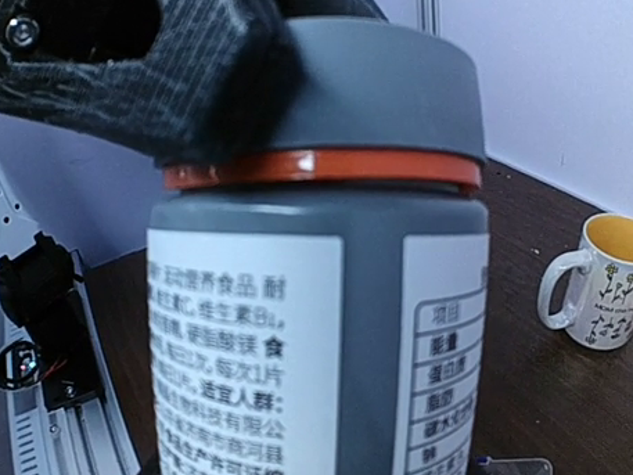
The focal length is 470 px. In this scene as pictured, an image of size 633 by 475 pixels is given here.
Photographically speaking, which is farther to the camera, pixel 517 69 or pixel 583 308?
pixel 517 69

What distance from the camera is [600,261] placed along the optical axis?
0.38 meters

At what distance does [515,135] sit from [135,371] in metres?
0.71

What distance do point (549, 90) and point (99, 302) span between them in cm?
75.0

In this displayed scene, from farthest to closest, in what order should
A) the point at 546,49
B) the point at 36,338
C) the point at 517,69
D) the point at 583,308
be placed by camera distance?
1. the point at 517,69
2. the point at 546,49
3. the point at 36,338
4. the point at 583,308

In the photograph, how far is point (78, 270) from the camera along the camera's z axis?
0.63 meters

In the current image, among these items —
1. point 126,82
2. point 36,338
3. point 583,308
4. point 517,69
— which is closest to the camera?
point 126,82

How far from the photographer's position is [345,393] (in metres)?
0.05

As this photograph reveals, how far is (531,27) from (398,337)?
783 mm

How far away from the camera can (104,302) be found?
0.57 meters

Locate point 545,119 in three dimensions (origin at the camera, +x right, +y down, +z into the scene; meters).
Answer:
(0.386, -0.194, 0.710)

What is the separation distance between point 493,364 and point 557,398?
75mm

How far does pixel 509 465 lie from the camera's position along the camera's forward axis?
31.3 cm

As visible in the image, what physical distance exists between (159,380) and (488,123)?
872mm

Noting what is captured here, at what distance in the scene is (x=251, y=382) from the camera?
5.0cm

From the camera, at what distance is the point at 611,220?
0.42 m

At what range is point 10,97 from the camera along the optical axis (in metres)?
0.06

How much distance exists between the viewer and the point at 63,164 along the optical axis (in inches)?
23.79

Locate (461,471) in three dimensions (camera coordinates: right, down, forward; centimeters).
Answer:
(2.2, 3.5, 6.2)

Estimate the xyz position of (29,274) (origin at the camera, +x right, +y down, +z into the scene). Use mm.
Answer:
(-284, 40, 407)

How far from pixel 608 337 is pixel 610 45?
42.8cm

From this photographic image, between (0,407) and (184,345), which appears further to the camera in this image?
(0,407)

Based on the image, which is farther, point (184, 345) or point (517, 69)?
point (517, 69)
